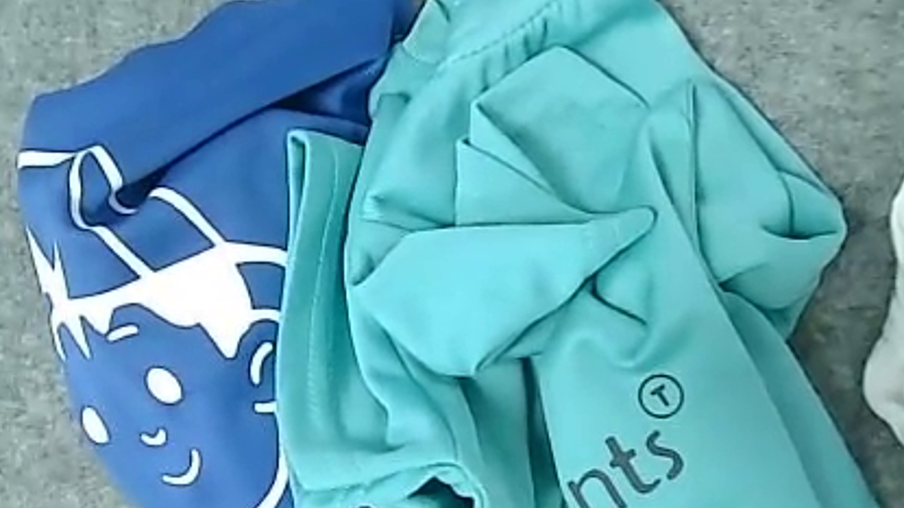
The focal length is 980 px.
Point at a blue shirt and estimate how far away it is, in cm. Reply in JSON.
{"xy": [155, 334], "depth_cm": 26.5}
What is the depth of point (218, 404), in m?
0.271
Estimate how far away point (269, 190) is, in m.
0.271
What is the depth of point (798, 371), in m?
0.262
